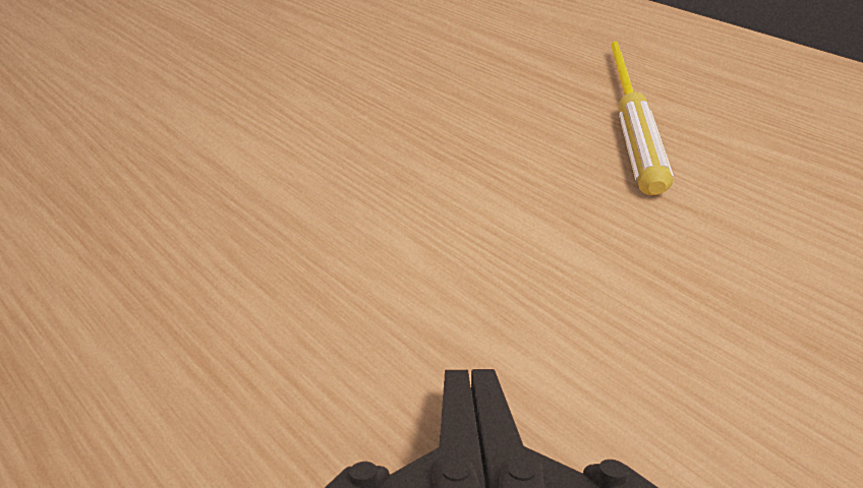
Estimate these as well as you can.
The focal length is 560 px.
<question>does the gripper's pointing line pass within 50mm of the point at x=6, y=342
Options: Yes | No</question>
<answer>No</answer>
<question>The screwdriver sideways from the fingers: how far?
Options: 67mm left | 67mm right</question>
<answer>67mm right</answer>
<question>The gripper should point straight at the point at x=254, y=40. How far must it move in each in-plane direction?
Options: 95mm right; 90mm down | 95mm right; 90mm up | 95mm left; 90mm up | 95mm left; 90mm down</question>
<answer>95mm left; 90mm up</answer>
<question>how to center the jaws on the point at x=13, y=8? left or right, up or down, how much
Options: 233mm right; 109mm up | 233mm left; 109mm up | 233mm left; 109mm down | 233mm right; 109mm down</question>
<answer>233mm left; 109mm up</answer>
